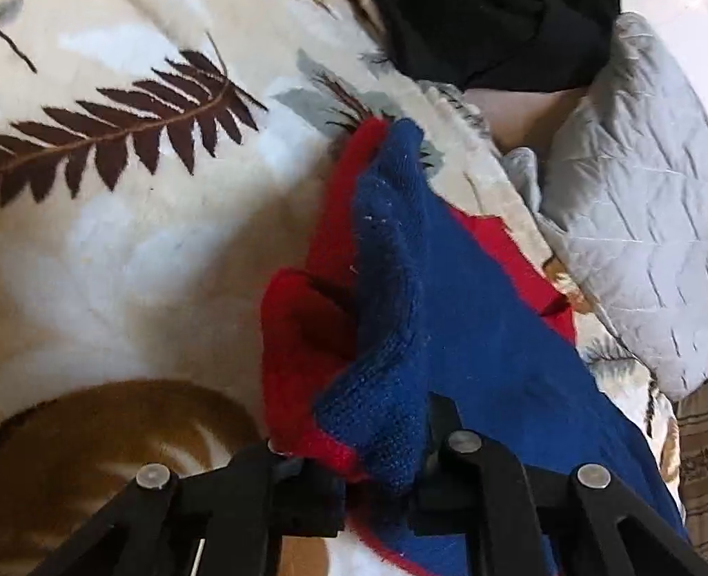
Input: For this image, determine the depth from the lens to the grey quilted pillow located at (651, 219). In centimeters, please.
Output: 42.8
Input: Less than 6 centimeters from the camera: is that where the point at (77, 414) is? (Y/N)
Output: N
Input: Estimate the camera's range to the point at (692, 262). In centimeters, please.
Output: 47.6
